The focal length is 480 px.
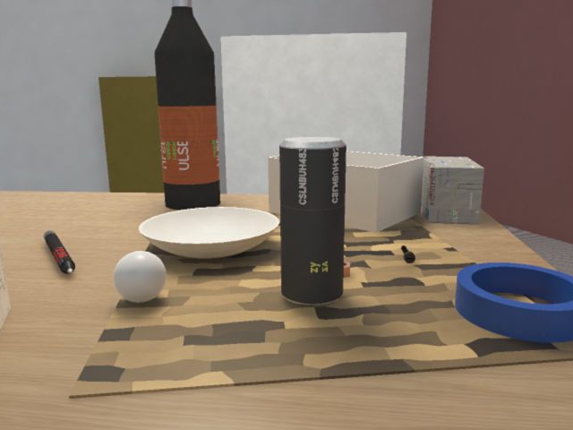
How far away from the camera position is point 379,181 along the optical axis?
0.588 m

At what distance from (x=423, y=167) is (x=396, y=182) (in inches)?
4.25

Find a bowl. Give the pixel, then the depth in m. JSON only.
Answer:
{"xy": [209, 230], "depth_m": 0.592}

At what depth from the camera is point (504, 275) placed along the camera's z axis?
1.360ft

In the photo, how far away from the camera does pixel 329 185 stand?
36.7 centimetres

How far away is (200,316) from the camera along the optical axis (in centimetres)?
37.8

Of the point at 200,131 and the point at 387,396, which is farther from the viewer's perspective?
the point at 200,131

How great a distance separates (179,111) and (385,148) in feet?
5.306

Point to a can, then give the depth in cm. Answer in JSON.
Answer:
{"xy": [312, 219], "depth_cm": 37.0}

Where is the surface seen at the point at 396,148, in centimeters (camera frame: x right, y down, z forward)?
(49.8, -30.3, 218.6)

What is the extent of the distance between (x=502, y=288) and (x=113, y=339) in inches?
12.64

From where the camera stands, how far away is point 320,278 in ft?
1.255

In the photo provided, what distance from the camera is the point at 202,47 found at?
0.695 meters

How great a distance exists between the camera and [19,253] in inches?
21.33

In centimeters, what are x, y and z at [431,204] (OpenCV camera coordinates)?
(19.4, -1.4, 64.6)

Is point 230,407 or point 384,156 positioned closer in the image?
point 230,407

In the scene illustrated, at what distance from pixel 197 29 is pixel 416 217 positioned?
41.7cm

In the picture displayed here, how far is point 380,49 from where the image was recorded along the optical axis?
6.860ft

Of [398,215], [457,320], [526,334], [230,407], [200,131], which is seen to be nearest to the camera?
[230,407]
